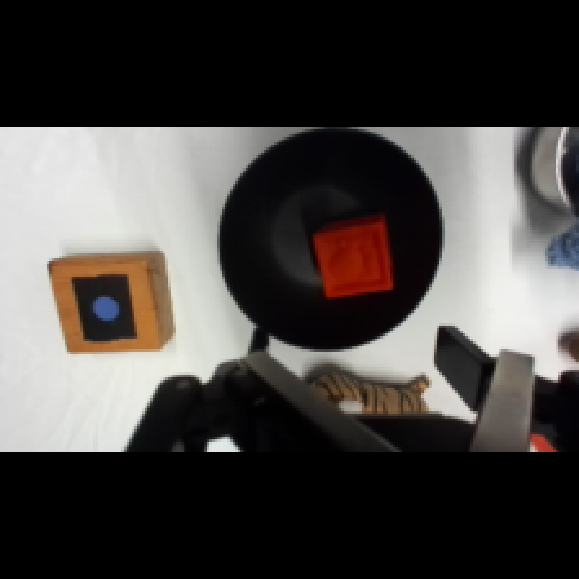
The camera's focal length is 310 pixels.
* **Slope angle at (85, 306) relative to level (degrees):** 1 degree
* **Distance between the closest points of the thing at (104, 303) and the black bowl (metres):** 0.070 metres
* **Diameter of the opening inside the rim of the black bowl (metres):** 0.165 metres
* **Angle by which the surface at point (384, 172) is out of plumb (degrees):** 23 degrees
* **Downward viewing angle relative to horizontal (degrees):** 75 degrees
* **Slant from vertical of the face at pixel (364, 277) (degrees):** 86 degrees
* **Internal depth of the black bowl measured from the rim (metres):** 0.062 metres
